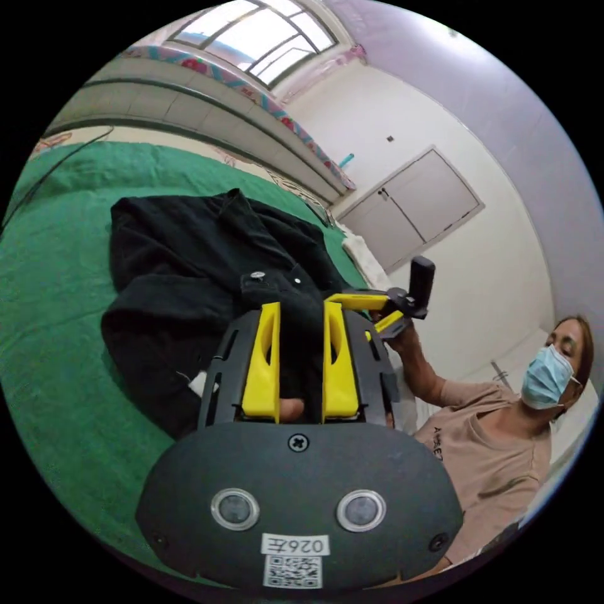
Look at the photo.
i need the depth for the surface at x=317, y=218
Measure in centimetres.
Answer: about 77.8 cm
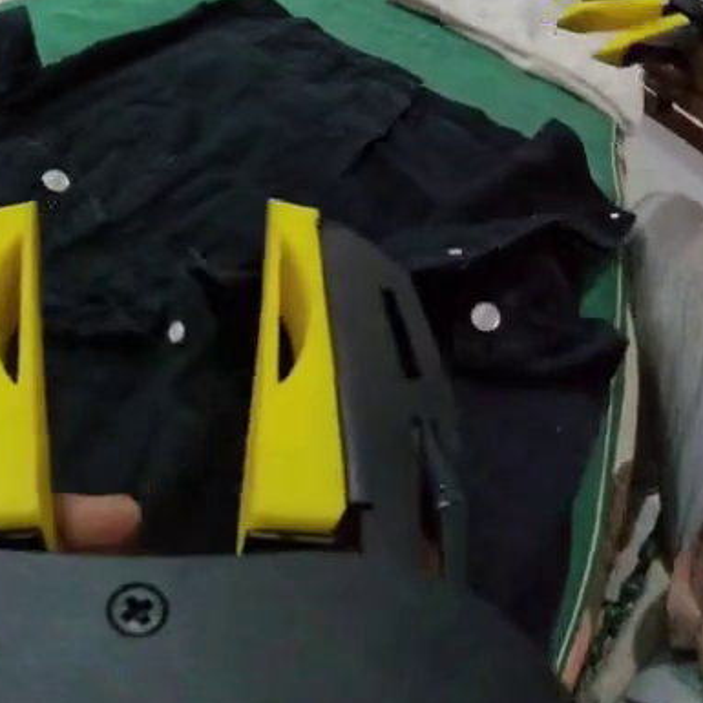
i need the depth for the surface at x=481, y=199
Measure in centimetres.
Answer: about 43.6 cm
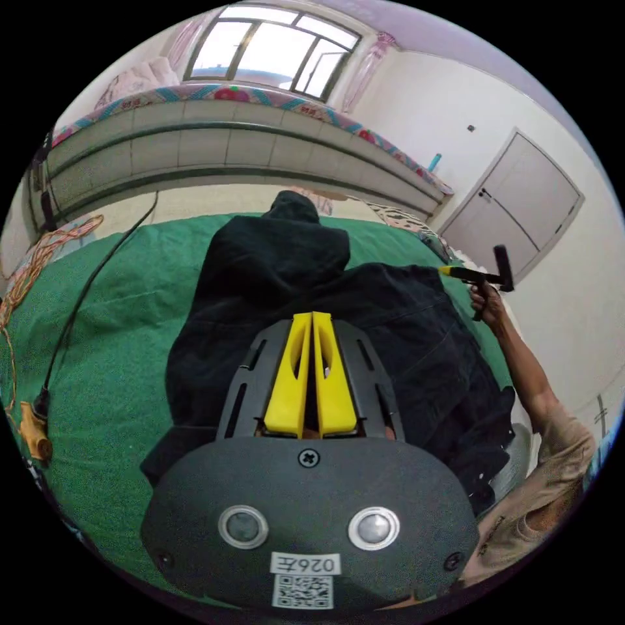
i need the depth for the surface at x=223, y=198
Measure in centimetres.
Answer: about 33.2 cm
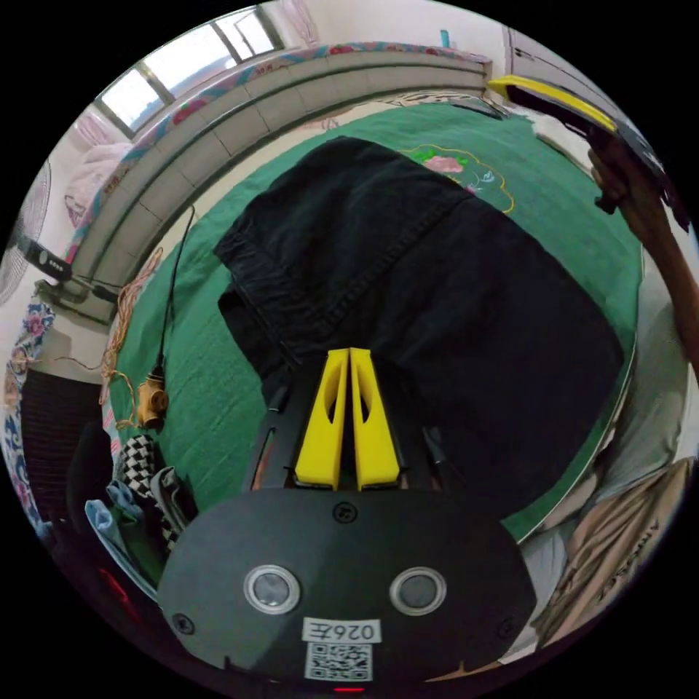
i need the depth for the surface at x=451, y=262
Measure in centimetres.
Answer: about 18.3 cm
